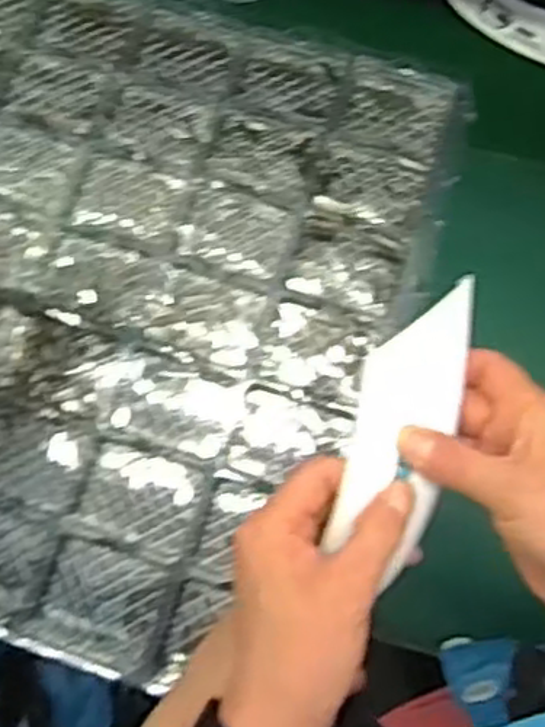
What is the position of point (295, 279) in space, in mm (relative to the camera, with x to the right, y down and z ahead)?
(19, -70, 715)

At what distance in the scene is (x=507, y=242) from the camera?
3.836 ft

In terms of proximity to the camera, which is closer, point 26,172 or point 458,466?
point 458,466

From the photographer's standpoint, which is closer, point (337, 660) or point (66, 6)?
point (337, 660)

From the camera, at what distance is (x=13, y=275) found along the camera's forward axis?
730 mm

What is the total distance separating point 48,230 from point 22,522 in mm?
225

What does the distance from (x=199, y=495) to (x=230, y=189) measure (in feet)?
0.787

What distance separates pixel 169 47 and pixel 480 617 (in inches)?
20.46

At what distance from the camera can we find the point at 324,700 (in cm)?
38.8

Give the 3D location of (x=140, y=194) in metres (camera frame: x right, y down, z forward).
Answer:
(-0.111, -0.143, 0.731)

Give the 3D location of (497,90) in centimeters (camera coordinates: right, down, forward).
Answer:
(24.8, -29.8, 91.6)

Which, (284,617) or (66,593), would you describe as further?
(66,593)

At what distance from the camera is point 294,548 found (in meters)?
0.411

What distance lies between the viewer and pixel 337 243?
708mm

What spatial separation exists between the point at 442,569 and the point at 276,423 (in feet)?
0.543

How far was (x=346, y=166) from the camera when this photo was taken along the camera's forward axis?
2.342 feet

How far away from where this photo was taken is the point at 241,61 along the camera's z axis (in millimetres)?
737

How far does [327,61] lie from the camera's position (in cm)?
72.1

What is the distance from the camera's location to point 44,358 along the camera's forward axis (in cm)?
72.0

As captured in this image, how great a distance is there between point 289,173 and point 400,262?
0.119 meters

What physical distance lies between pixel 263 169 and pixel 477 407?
0.357m
